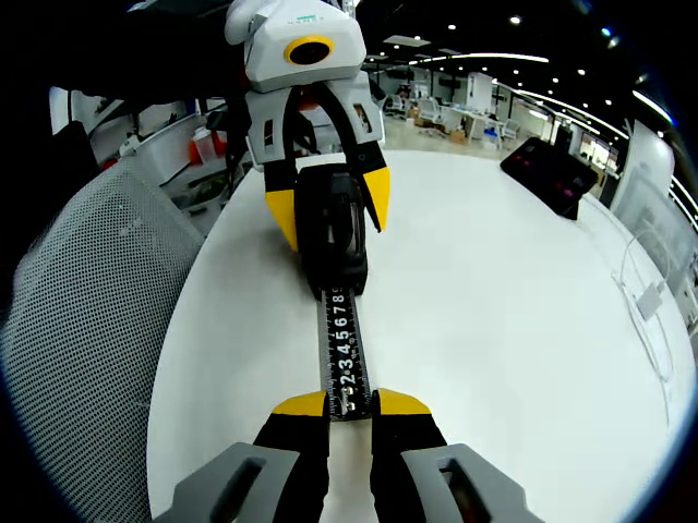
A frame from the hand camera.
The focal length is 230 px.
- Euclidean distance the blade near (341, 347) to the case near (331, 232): 7.5 cm.
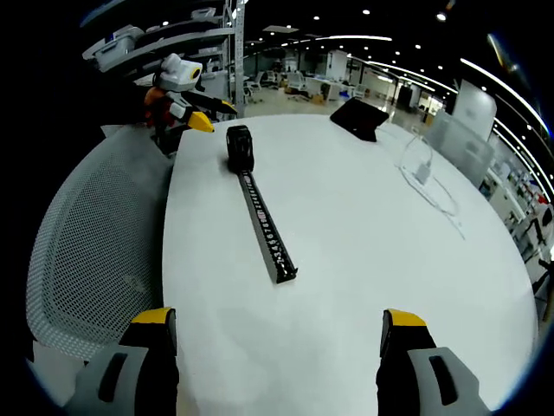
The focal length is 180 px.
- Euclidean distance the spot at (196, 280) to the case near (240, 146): 25.8 cm.
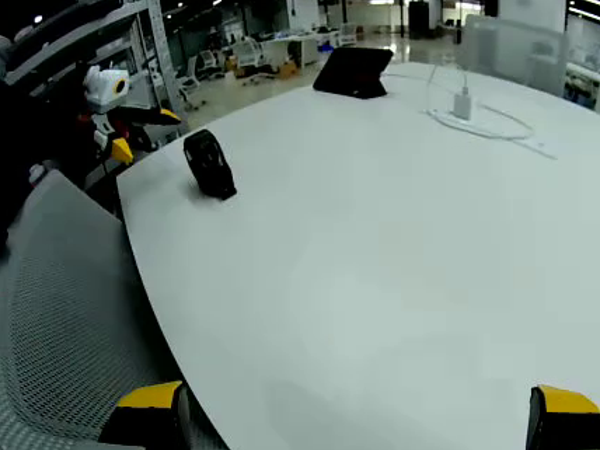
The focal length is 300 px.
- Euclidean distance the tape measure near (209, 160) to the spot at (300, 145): 14.7 cm.
